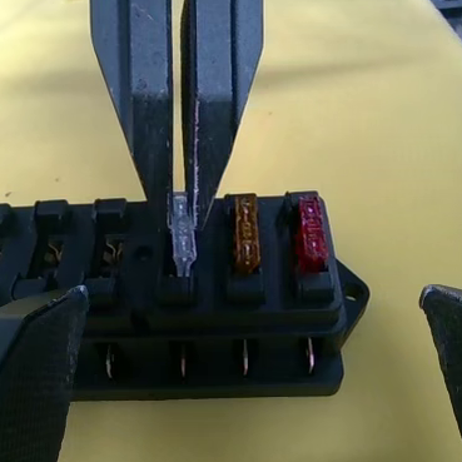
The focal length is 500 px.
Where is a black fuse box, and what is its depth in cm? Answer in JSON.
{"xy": [217, 332], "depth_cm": 10.6}
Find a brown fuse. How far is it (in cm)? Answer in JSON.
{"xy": [246, 239], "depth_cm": 10.9}
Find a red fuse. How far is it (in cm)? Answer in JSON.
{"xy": [312, 244], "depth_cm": 10.8}
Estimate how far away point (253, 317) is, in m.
0.104
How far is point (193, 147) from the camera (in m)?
0.098
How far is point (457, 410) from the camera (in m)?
0.088
